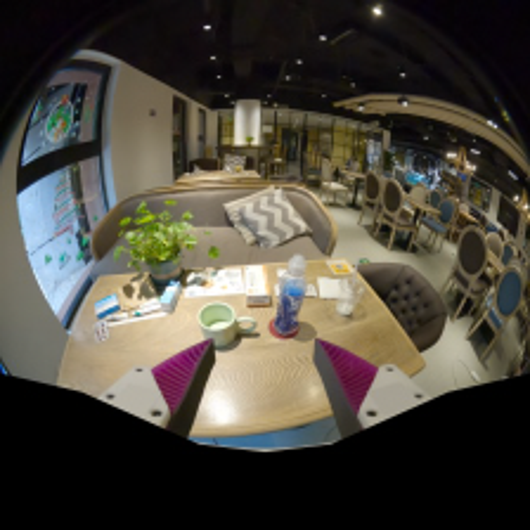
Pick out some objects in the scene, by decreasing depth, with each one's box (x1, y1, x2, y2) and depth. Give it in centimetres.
green potted plant: [383, 149, 395, 173]; 495.2 cm
zigzag patterned pillow: [225, 154, 246, 173]; 361.0 cm
brown sofa: [189, 159, 220, 173]; 360.5 cm
brown sofa: [90, 182, 336, 279]; 158.2 cm
zigzag patterned pillow: [239, 189, 312, 248]; 145.8 cm
dark tufted armchair: [357, 263, 447, 350]; 87.5 cm
green potted plant: [114, 201, 199, 286]; 60.8 cm
blue and white box: [159, 282, 182, 312]; 60.6 cm
light green mug: [199, 303, 258, 348]; 58.5 cm
blue and white box: [95, 293, 121, 319]; 55.7 cm
blue plastic bottle: [272, 256, 305, 336]; 45.9 cm

